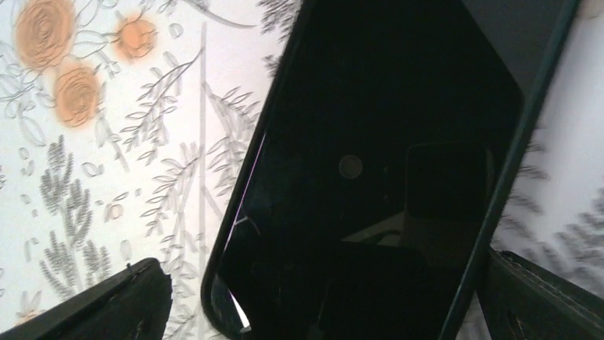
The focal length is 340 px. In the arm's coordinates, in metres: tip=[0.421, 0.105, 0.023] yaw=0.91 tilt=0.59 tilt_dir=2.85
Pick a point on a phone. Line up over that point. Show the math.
Phone: at (400, 114)
Going straight down, the gripper lands at: (338, 265)
Offset right in the picture ≈ 0.021 m
Offset up in the picture ≈ 0.048 m
Picture right, in the arm's axes = (cos(yaw), sin(yaw)) = (cos(0.91), sin(0.91)) = (0.614, 0.790)
Picture up, in the arm's axes = (-sin(yaw), cos(yaw)) = (-0.790, 0.614)
Move = offset right * picture right + offset up * picture up = 0.021 * (0.614, 0.790) + 0.048 * (-0.790, 0.614) = (-0.025, 0.046) m
Goal = tip + move = (0.421, 0.105) + (-0.025, 0.046) = (0.396, 0.151) m
Distance to move = sqrt((-0.025)^2 + 0.046^2) = 0.052 m
Already lined up (within 0.02 m)? 0.052 >= 0.02, so no
